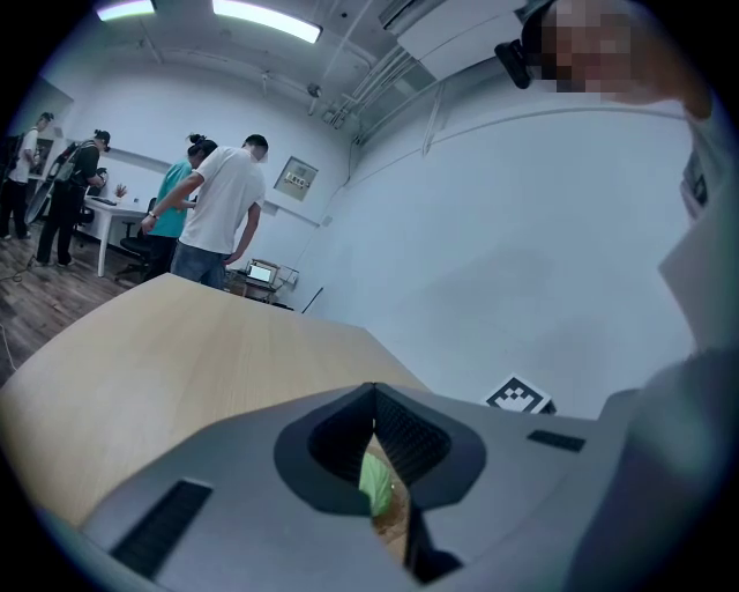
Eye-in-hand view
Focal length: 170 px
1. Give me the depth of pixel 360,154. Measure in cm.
Pixel 360,154 sits about 233.8 cm away.
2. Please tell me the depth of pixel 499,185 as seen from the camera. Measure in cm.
56.7 cm, roughly.
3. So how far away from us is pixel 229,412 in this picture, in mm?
Roughly 210 mm.
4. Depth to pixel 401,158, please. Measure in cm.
Around 129.8 cm.
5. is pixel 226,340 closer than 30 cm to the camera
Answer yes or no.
No
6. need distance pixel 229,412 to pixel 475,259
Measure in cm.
My estimate is 81.8 cm.
